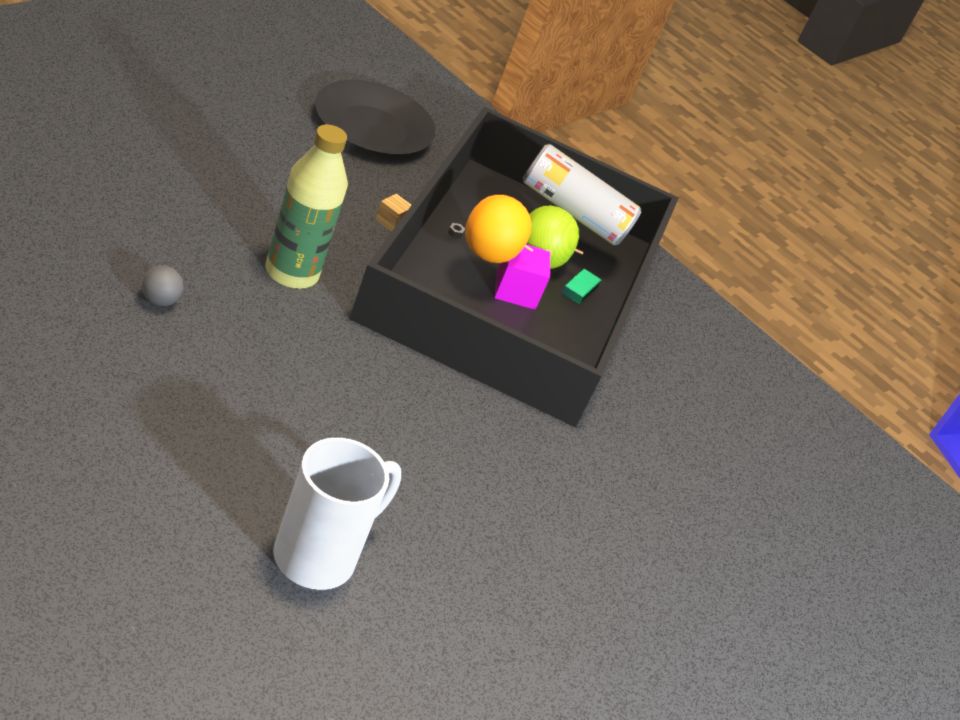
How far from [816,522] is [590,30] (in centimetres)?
197.3

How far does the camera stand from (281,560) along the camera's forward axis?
1.195m

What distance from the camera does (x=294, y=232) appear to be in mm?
1426

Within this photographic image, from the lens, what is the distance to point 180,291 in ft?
4.521

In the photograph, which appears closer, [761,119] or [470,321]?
[470,321]

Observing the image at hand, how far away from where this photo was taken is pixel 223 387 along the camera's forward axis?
52.60 inches

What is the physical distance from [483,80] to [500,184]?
178.5 centimetres

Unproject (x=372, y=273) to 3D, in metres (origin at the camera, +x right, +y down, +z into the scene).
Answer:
(-0.108, -0.087, 1.420)

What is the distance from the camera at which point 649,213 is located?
1.711 m

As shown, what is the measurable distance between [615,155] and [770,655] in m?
2.219

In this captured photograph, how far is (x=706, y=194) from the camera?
11.105 feet

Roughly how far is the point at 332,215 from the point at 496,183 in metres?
0.356

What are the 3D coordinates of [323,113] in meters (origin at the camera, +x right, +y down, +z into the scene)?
(-0.188, -0.297, 1.697)

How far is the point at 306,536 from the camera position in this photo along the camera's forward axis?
45.61 inches

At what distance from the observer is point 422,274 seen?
155.1 cm

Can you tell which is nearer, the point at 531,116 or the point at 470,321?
the point at 470,321

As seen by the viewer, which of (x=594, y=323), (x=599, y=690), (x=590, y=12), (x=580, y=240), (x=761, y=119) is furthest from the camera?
(x=761, y=119)
